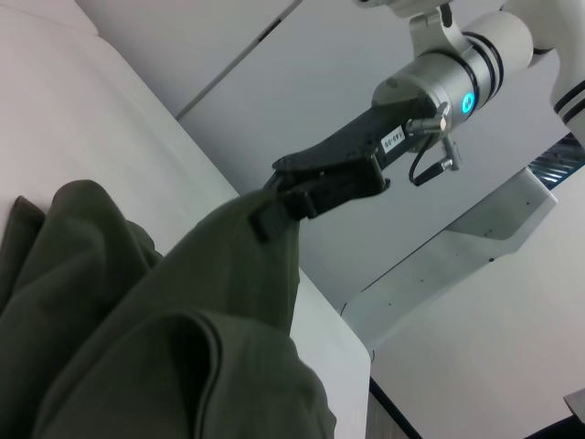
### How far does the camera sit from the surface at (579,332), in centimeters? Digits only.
250.9

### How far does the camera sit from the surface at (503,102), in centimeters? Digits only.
74.9

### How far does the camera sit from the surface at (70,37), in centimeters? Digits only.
67.9

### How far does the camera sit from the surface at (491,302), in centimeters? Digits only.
257.0

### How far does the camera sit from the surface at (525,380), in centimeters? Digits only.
260.4

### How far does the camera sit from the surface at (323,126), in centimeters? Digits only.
78.9

